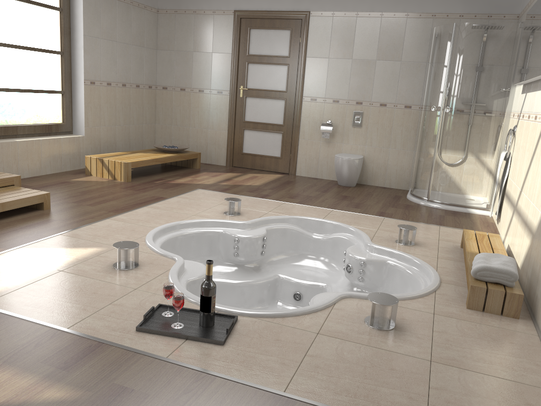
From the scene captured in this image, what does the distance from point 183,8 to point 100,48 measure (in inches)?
57.4

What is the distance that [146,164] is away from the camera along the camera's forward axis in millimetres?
5428

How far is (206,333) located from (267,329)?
289mm

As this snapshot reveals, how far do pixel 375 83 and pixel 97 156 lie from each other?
349 cm

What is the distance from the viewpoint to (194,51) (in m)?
6.66

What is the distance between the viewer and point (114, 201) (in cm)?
431

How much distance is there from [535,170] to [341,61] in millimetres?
3416

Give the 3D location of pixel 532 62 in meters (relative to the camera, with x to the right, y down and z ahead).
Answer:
(1.86, -1.00, 3.32)

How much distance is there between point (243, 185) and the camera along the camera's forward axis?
551 cm

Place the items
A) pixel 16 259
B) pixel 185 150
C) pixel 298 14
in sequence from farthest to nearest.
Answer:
pixel 185 150, pixel 298 14, pixel 16 259

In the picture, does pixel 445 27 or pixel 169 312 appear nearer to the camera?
pixel 169 312

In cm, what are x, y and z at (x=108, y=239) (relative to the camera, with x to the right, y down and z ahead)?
(-113, 25, 325)

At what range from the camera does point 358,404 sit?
5.51ft

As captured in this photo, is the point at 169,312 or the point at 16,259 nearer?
the point at 169,312

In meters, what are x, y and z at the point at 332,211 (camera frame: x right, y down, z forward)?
(0.60, 0.08, 4.56)

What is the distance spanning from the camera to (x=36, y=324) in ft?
6.75

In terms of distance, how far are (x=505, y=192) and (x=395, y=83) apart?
219 centimetres

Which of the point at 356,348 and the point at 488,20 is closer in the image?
the point at 356,348

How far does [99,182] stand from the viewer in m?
5.08

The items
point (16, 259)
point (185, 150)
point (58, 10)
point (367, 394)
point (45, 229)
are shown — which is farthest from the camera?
point (185, 150)

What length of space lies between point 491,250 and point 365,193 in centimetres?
245

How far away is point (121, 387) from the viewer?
1.67 metres

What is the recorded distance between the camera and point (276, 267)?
4.04m
